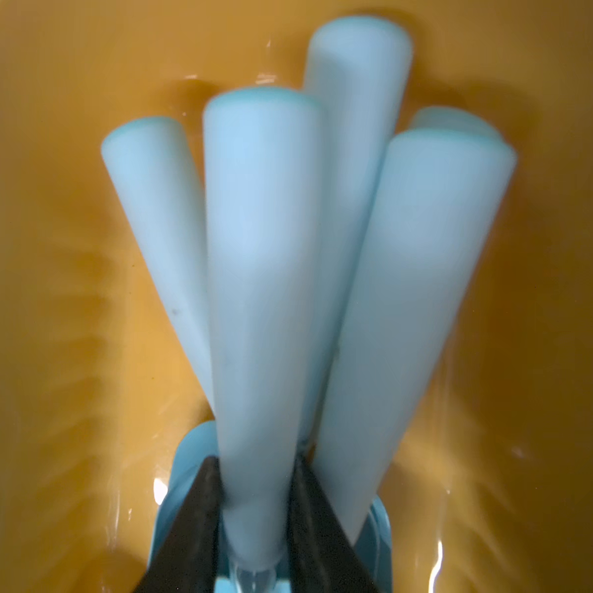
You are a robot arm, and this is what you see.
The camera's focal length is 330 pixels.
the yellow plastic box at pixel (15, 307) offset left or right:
7.1 centimeters to the left.
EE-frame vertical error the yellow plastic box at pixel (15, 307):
4.1 centimeters up.
